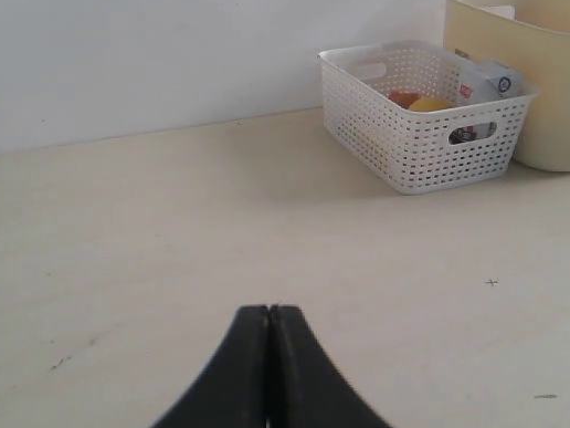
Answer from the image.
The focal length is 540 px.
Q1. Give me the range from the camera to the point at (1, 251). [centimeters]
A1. roughly 47.1 centimeters

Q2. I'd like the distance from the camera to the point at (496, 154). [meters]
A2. roughly 0.560 meters

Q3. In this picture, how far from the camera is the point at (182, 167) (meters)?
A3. roughly 0.598 meters

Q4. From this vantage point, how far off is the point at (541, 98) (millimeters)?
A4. roughly 545 millimeters

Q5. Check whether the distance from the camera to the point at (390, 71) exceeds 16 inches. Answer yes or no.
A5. yes

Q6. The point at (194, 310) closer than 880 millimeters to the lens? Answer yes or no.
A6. yes

